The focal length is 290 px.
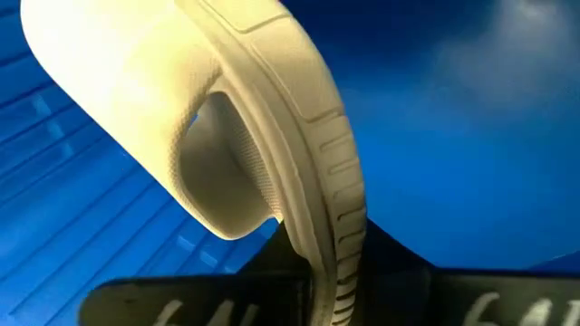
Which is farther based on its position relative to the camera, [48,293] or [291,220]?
[48,293]

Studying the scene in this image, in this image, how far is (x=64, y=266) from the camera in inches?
11.50

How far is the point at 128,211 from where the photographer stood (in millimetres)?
337

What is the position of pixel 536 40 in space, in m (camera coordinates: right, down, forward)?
(0.095, -0.049, 0.115)

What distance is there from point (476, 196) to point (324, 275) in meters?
0.144

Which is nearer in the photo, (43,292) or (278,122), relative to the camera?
(278,122)

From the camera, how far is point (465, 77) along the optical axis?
136mm

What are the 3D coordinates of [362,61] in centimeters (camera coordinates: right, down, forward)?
(3.5, -5.4, 15.4)

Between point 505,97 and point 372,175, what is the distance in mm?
91

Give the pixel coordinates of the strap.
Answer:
(136, 100)

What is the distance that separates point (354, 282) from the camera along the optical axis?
70 millimetres

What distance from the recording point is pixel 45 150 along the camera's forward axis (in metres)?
0.286

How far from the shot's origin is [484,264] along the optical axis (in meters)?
0.206

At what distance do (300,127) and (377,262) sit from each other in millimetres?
34

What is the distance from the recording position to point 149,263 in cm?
31.5

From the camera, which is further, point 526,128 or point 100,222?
point 100,222

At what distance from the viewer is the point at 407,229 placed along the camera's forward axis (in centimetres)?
22.2

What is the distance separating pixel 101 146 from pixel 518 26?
397mm
